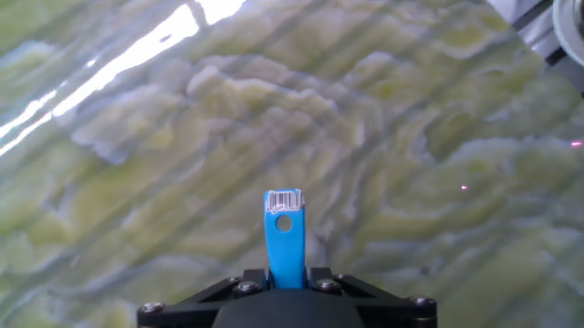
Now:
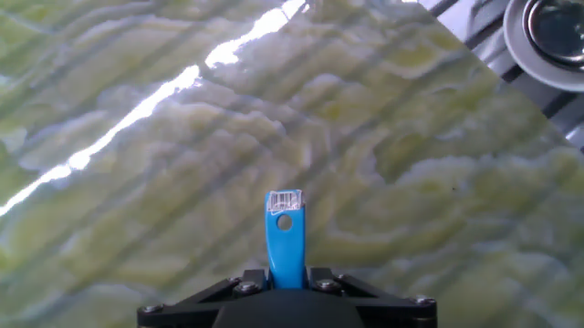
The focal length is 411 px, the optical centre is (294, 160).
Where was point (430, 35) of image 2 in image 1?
[480, 15]
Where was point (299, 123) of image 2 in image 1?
[352, 102]
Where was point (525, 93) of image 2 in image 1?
[566, 77]
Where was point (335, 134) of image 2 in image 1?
[386, 114]
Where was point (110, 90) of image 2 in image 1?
[161, 64]
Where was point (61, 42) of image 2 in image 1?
[104, 10]
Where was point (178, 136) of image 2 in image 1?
[232, 112]
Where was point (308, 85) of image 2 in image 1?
[360, 63]
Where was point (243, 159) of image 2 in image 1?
[297, 137]
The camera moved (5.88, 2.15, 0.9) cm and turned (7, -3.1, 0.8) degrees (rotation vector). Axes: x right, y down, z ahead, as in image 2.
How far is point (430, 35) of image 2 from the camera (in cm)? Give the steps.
Same point in image 1: (480, 15)
Lens distortion: small
Corrected for the turn = (480, 15) rotated by (-7, 3.1, -0.8) degrees = (499, 64)
Shift in x = 499 - 430 = 69 px
Pixels from centre = 499 - 294 = 205 px
Depth = (focal length · move right - pixels from centre · move ahead) / shift = (411 · 5.88 - 205 · 0.9) / 69 = (2416.68 - 184.5) / 69 = 2232.18 / 69 = 32.4 cm
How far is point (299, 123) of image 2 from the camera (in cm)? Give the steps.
Same point in image 1: (352, 102)
Lens distortion: small
Corrected for the turn = (352, 102) rotated by (-7, 3.1, -0.8) degrees = (374, 151)
Shift in x = 374 - 299 = 75 px
Pixels from centre = 374 - 294 = 80 px
Depth = (focal length · move right - pixels from centre · move ahead) / shift = (411 · 5.88 - 80 · 0.9) / 75 = (2416.68 - 72) / 75 = 2344.68 / 75 = 31.3 cm
